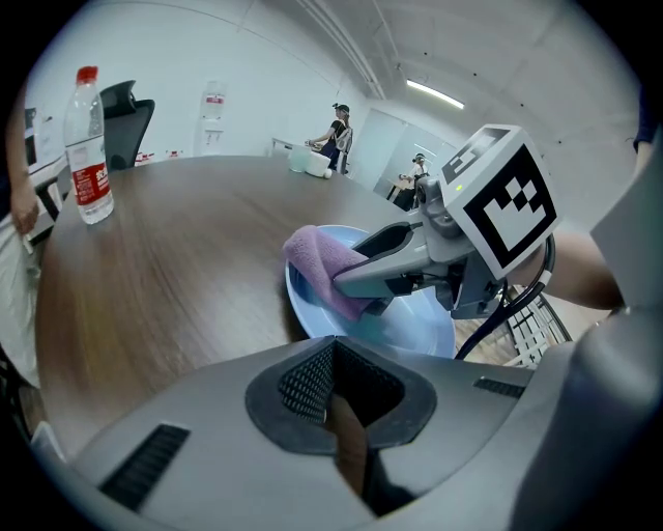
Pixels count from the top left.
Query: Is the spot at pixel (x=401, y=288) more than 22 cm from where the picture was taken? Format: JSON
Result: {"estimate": false}
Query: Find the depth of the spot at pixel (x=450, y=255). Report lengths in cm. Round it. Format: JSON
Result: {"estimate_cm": 8}
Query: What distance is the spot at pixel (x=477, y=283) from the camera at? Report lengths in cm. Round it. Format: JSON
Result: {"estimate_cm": 9}
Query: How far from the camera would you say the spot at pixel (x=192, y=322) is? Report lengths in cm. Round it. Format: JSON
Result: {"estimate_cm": 10}
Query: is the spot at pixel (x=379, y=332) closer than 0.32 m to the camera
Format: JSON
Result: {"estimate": true}
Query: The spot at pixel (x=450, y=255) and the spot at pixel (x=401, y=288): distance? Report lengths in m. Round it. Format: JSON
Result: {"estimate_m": 0.05}
